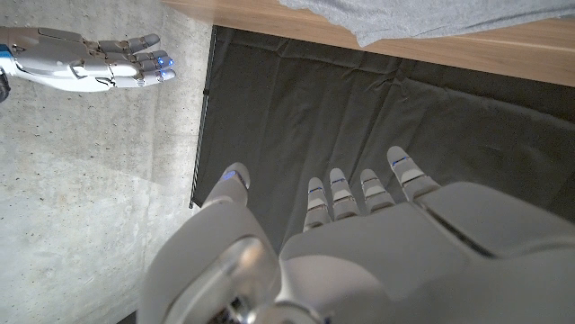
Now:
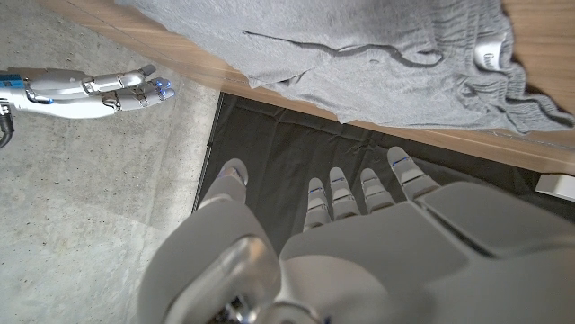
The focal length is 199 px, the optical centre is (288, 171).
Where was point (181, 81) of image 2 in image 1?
[163, 12]
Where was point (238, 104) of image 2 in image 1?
[234, 40]
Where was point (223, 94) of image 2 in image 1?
[216, 27]
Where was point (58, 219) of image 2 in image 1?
[50, 174]
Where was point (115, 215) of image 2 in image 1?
[113, 171]
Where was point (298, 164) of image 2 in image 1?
[306, 109]
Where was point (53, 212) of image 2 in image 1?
[42, 167]
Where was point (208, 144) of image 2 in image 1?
[205, 92]
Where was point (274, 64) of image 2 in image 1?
out of view
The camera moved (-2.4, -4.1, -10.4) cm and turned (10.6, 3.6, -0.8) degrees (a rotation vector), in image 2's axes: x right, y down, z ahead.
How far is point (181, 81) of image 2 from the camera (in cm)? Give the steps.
In image 1: (163, 12)
Lens distortion: small, but non-square pixels can throw off triangulation
Depth ≈ 95.3 cm
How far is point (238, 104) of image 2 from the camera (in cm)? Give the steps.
In image 1: (234, 40)
Lens distortion: small, but non-square pixels can throw off triangulation
Depth ≈ 100.1 cm
